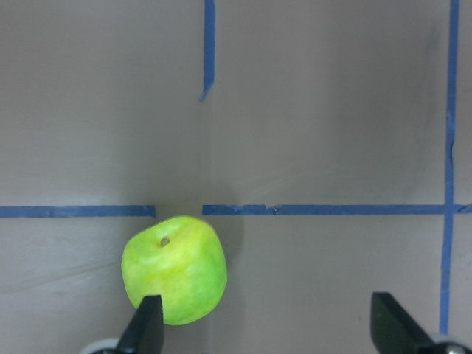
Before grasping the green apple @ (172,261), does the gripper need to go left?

yes

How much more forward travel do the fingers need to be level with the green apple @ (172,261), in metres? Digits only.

0.087

